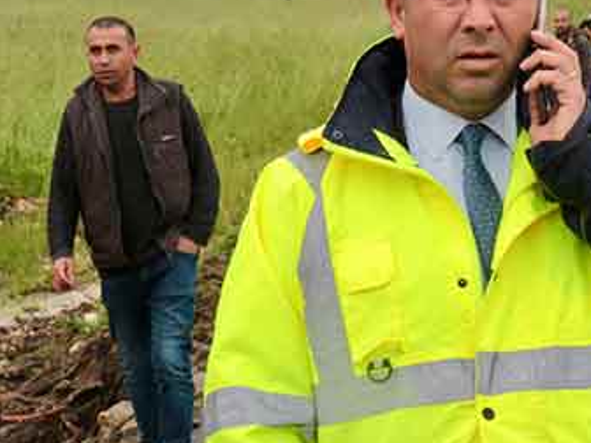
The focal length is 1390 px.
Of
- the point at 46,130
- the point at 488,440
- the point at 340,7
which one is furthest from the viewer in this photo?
the point at 340,7

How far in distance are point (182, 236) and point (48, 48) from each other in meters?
23.3

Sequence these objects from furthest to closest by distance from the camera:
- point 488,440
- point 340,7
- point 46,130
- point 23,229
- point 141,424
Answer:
1. point 340,7
2. point 46,130
3. point 23,229
4. point 141,424
5. point 488,440

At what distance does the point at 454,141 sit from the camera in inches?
94.0

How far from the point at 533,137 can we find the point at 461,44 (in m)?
0.23

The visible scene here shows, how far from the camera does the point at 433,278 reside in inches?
87.4

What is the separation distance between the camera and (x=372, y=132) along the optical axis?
2.30 metres

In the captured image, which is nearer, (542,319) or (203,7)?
(542,319)

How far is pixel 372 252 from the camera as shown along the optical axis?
7.36 ft

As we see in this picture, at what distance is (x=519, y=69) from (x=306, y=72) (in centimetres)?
2398

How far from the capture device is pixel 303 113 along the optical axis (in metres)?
21.6

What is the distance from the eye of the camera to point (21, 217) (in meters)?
13.9

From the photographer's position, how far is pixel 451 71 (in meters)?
2.32

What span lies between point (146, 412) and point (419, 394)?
13.5 ft

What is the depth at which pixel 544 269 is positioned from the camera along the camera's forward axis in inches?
88.5

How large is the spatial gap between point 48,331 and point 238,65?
17714 millimetres

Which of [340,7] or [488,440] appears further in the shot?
[340,7]

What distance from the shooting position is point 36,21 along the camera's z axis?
40.0 meters

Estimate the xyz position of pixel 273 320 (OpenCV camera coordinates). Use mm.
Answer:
(-36, 166, 2333)

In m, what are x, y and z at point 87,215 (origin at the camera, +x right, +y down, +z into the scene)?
(-0.91, -0.03, 6.23)

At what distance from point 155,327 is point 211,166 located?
83cm

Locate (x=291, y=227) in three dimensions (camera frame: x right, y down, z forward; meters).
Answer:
(-0.01, 0.01, 2.33)

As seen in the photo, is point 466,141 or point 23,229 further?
point 23,229
